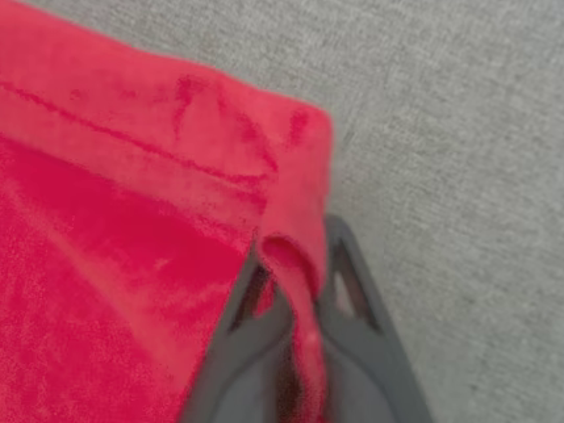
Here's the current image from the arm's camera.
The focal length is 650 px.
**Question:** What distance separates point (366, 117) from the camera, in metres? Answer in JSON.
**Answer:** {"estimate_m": 0.176}

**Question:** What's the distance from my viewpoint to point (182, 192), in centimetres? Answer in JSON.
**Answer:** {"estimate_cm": 16.5}

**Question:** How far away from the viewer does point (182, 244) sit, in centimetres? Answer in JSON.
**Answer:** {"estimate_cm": 16.4}

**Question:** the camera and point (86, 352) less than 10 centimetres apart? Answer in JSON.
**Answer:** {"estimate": false}

